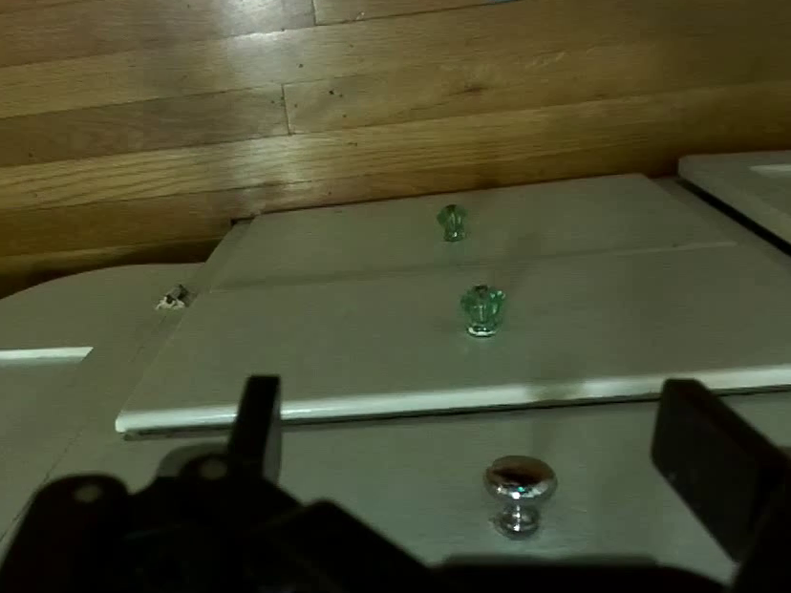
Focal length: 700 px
Q: To centre the silver knob @ (520, 477) by extending the frame, which side should I extend, right or left?
A: right
Q: Treating the picture as a map oriented with south at the top, which is further south: the silver knob @ (520, 477) or the green knob @ (481, 298)?
A: the green knob
